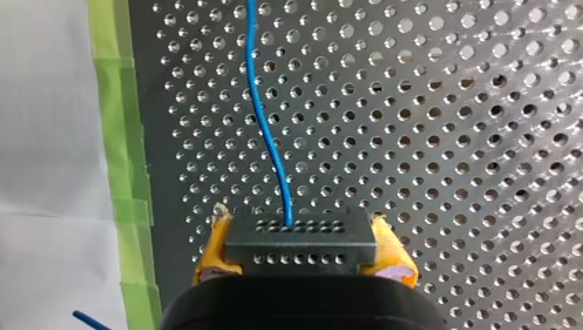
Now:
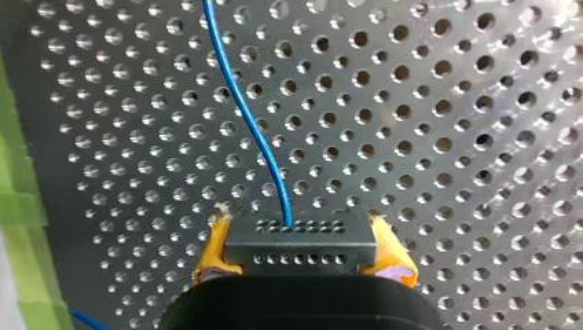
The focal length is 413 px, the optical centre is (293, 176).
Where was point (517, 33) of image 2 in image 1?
[519, 121]
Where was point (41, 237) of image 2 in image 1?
[148, 234]
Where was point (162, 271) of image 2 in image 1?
hidden
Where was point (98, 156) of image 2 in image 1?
[201, 178]
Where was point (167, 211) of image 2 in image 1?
hidden
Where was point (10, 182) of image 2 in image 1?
[130, 191]
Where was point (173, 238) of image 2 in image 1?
hidden
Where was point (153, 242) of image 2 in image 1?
hidden
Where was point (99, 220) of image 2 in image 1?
[195, 225]
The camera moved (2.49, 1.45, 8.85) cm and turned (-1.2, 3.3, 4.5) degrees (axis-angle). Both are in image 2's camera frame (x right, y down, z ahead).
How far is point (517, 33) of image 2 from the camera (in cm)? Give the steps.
Match in image 1: (519, 121)
Lens distortion: small
With the camera's turn undone = (519, 121) rotated by (1.2, -3.3, -4.5) degrees = (485, 98)
Shift in y = 98 − 33 = 65 px
Pixels from centre = 98 − 176 = -78 px
Depth = (focal length × move down − pixels from centre × move ahead) / shift = (413 × 1.45 − (-78) × 8.85) / 65 = (598.85 − (-690.3)) / 65 = 1289.15 / 65 = 19.8 cm
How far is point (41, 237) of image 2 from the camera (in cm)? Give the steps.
Match in image 1: (148, 234)
Lens distortion: small
With the camera's turn undone = (148, 234) rotated by (1.2, -3.3, -4.5) degrees = (126, 239)
Shift in x = 126 − 41 = 85 px
Pixels from centre = 126 − 293 = -167 px
Depth = (focal length × move right − pixels from centre × move ahead) / shift = (413 × 2.49 − (-167) × 8.85) / 85 = (1028.37 − (-1477.95)) / 85 = 2506.32 / 85 = 29.5 cm
